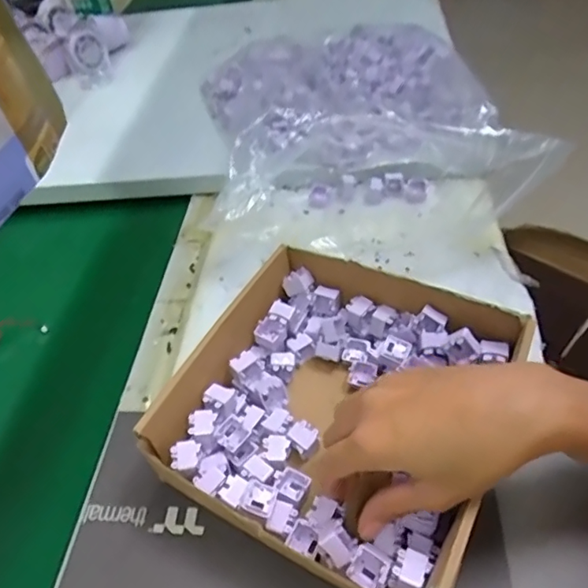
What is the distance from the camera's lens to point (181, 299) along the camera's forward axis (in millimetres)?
525

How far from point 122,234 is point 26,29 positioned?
49.4 cm

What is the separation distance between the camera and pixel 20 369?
507mm

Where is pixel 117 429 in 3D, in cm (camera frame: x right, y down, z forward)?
(-13.7, 10.5, 41.9)

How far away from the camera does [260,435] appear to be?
1.266 feet

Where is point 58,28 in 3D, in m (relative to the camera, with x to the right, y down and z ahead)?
(-0.385, -0.435, 0.881)

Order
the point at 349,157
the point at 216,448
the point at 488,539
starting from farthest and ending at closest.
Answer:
1. the point at 349,157
2. the point at 216,448
3. the point at 488,539

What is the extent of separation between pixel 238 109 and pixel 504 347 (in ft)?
1.411

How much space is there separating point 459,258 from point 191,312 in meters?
0.258

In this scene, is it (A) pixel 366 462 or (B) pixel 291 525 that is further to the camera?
(B) pixel 291 525

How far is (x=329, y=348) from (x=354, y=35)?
0.492 m

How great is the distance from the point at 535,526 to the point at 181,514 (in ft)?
0.760

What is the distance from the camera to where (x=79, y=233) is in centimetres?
63.6

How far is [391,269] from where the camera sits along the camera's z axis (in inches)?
20.61

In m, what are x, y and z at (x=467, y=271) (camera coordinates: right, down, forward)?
(0.161, -0.021, 0.499)

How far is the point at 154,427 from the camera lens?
348 mm

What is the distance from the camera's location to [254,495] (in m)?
0.338

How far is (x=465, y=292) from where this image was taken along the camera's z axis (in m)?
0.503

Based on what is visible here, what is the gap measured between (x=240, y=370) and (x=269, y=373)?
29mm

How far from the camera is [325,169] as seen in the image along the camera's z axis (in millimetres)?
590

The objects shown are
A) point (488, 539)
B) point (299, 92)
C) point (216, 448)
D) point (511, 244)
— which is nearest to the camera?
point (488, 539)

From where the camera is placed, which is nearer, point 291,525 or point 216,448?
point 291,525

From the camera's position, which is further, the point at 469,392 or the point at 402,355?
the point at 402,355
